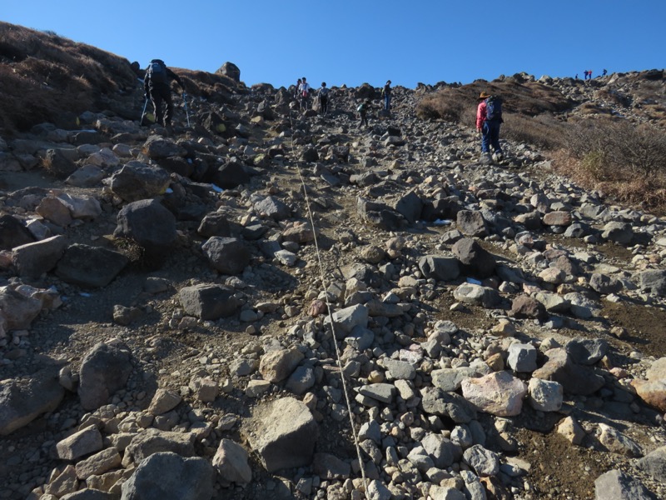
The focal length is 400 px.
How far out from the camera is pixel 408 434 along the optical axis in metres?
2.87

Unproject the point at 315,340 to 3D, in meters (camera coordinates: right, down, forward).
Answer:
(-0.16, 0.83, 3.66)

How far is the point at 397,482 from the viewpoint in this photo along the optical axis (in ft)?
8.30

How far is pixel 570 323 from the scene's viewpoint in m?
4.07

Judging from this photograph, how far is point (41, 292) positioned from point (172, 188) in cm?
281

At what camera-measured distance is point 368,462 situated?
2.68 m

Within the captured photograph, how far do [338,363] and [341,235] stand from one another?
266 centimetres

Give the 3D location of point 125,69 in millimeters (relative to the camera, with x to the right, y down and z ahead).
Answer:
(-11051, -9589, 21219)

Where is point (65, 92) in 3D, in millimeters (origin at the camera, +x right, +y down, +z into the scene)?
(-7959, -4691, 11859)

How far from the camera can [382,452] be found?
2764 millimetres

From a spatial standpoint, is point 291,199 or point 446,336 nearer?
point 446,336

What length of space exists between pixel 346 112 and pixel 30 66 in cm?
1448

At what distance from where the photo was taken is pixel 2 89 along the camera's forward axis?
9273 millimetres

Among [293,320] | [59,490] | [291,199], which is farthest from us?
[291,199]

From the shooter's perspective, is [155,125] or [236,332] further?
[155,125]

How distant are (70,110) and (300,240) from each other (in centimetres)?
910

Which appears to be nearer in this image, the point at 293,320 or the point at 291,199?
the point at 293,320

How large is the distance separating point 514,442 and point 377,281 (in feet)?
7.42

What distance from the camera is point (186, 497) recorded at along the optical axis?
2.27 meters

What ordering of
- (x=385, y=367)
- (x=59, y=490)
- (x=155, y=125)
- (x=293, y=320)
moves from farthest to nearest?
(x=155, y=125), (x=293, y=320), (x=385, y=367), (x=59, y=490)

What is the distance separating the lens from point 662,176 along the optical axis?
801 cm

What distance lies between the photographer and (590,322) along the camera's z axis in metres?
4.10

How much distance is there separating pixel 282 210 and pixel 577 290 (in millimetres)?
4198
